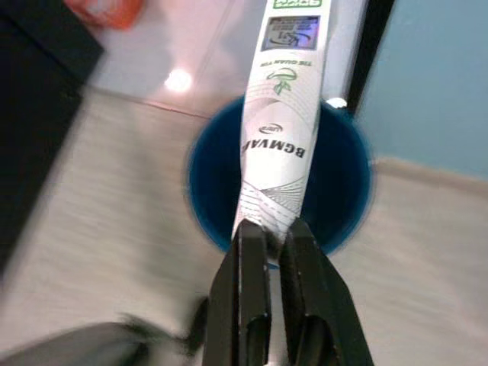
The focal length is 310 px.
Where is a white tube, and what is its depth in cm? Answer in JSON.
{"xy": [284, 133], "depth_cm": 12.1}
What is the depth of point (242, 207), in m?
0.11
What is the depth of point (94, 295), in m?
0.83
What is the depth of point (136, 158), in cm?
90.2
